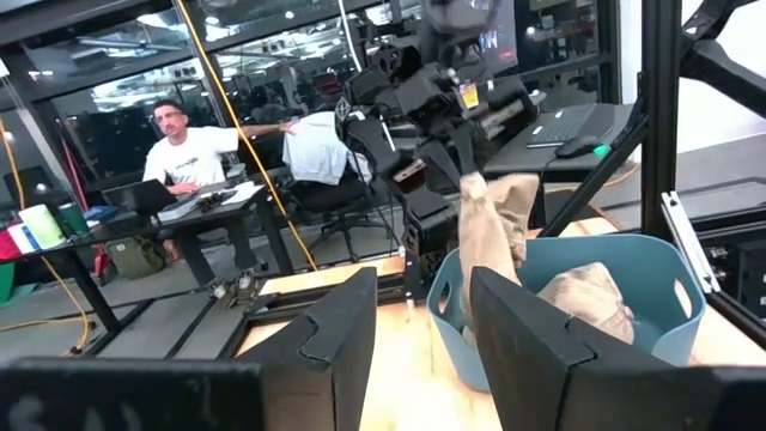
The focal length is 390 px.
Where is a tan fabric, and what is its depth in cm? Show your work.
Pixel: (485, 249)
Edge pixels: (460, 250), (509, 248)
Span in the image = sqrt((509 - 460)**2 + (250 - 248)**2) = 49 px
Physical span ~ 4.9 cm
Depth = focal length * physical span / span in the image = 390 * 4.9 / 49 = 39.0 cm
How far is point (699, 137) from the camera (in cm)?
285.0
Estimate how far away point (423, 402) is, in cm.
48.4
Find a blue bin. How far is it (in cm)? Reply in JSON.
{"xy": [644, 262], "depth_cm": 47.5}
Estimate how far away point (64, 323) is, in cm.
302.0
